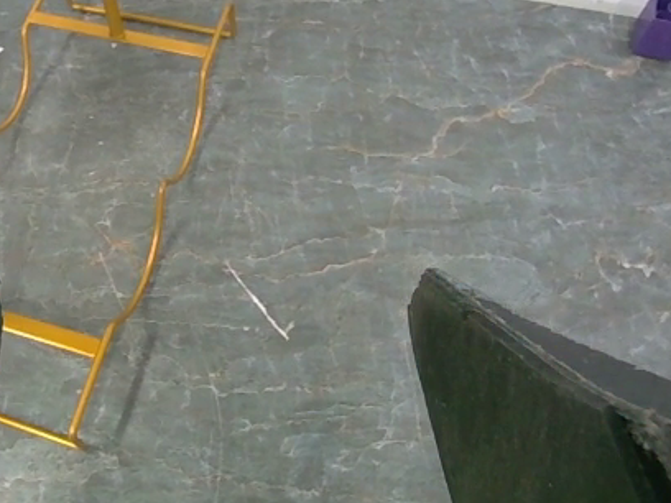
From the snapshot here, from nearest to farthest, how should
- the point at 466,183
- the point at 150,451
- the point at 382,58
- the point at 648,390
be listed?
the point at 648,390 → the point at 150,451 → the point at 466,183 → the point at 382,58

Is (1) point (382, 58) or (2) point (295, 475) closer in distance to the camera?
(2) point (295, 475)

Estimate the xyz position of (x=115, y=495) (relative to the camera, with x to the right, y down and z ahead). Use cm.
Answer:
(-13.2, 14.7, 42.0)

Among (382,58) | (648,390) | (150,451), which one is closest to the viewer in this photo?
(648,390)

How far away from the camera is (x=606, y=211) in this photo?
1.748ft

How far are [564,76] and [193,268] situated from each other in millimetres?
326

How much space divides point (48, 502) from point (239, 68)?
1.135 feet

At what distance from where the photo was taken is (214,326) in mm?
470

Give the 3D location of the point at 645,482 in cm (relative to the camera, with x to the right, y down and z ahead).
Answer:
(3.0, 2.2, 7.7)

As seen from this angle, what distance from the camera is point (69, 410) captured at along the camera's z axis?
0.437 metres

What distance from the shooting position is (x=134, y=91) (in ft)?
1.780

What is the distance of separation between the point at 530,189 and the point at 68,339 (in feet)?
1.108

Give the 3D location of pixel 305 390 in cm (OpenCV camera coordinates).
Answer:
(-2.1, 8.7, 45.8)

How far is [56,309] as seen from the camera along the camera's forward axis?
46.3cm

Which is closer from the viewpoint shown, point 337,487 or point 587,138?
point 337,487

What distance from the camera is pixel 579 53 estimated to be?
59.2 cm

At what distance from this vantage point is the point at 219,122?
21.11 inches

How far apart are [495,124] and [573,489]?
1.609 feet

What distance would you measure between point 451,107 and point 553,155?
3.17 inches

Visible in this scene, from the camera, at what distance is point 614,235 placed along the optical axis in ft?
1.722

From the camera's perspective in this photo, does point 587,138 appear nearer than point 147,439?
No

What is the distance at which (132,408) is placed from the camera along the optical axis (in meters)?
0.442

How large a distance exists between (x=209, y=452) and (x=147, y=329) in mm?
90
